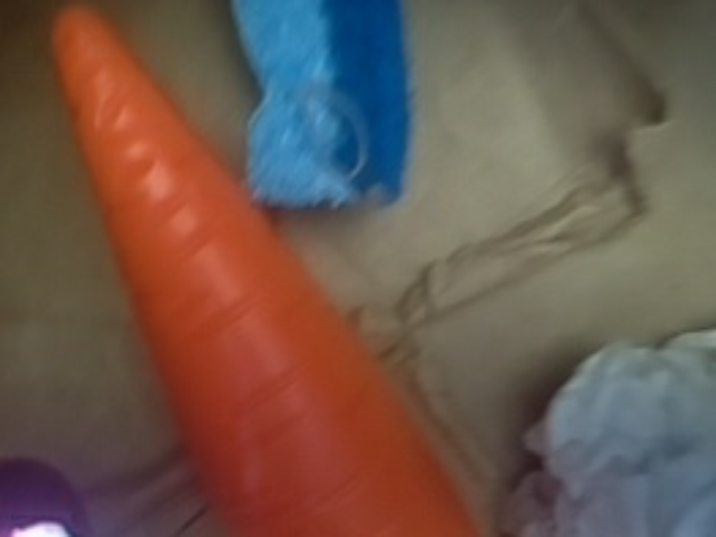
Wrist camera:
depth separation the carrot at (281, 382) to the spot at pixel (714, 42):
0.021 metres
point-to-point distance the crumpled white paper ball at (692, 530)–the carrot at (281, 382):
0.052 metres
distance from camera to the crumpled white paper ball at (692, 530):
0.106 metres
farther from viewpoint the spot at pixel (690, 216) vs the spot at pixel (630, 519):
the spot at pixel (690, 216)
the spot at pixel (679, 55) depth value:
0.129 metres
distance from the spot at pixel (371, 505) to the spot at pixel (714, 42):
0.083 metres
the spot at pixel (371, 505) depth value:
0.112 metres
